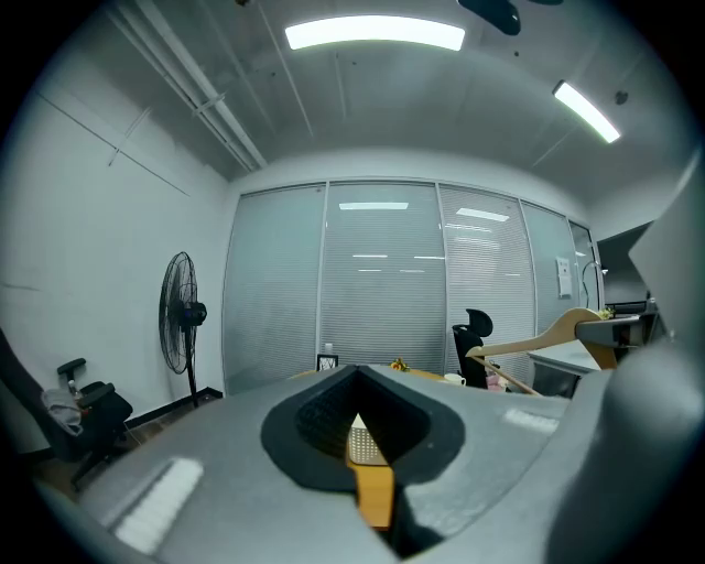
Guess how far the point at (219, 262) is from the lens. I need it in m. No need to be exact. Format: JSON
Answer:
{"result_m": 1.4}
Where along the depth axis is the point at (311, 288), counting from the camera (m)? No need to be exact. Format: JSON
Answer:
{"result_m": 1.3}
The point at (366, 179) — depth (m)? No need to be exact. Format: JSON
Answer:
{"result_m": 1.4}
